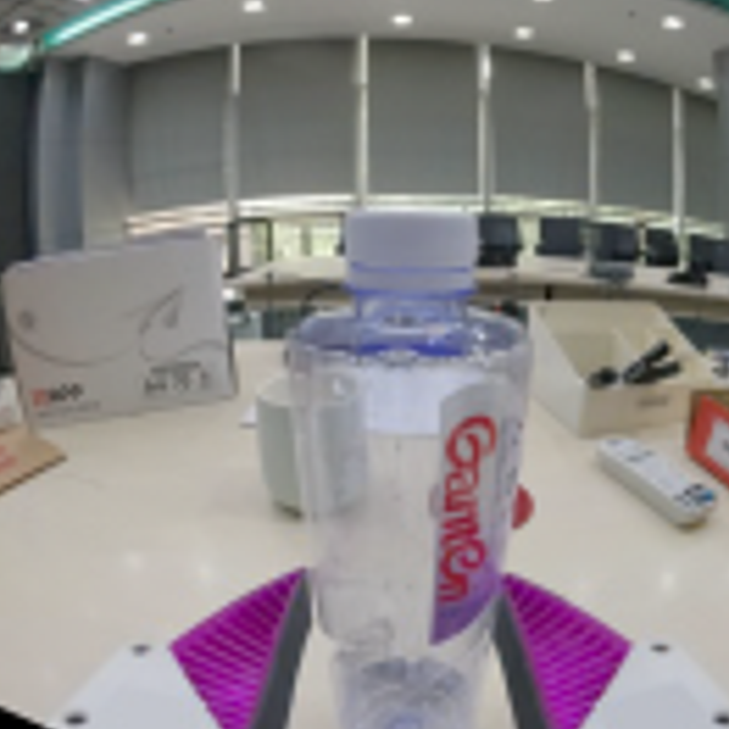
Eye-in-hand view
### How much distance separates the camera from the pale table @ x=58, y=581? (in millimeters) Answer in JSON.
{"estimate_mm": 290}

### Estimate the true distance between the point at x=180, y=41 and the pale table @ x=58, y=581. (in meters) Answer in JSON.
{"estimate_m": 5.552}

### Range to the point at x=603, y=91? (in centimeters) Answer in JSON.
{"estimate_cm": 475.0}

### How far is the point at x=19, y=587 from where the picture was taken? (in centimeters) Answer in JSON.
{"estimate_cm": 27.4}

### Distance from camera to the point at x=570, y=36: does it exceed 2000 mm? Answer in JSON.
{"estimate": true}

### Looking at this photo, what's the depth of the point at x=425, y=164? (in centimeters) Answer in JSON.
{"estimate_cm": 502.6}

